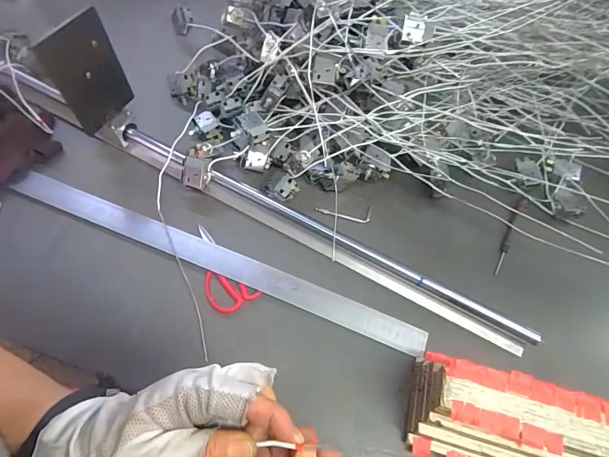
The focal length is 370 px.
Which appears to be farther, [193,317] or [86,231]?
[86,231]

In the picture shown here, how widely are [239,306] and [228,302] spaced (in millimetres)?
16

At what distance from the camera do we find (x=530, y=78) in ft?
1.858

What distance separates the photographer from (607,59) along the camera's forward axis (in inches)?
20.99

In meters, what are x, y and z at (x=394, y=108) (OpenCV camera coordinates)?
(0.129, -0.171, 0.532)

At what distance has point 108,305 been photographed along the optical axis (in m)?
0.500

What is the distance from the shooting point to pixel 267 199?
54.8 centimetres

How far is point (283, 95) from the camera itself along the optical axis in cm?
56.4

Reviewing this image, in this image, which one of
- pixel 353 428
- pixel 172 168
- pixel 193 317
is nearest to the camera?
pixel 353 428

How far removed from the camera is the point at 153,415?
0.209 metres

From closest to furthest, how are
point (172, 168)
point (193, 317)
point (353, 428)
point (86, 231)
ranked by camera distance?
1. point (353, 428)
2. point (193, 317)
3. point (86, 231)
4. point (172, 168)

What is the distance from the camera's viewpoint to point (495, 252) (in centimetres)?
55.3

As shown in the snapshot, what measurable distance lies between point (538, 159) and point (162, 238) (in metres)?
0.598

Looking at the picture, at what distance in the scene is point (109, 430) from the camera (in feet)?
0.680

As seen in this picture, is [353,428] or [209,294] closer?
[353,428]

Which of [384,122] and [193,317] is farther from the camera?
[384,122]

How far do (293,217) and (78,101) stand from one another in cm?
34.0

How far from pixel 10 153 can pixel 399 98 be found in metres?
0.586

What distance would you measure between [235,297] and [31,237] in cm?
31.1

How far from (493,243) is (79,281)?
1.958 feet

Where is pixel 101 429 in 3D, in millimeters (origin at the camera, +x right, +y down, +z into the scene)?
(-116, 114, 212)

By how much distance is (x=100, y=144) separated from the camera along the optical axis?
619mm

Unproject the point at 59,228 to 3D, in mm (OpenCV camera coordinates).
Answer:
(-355, 0, 540)
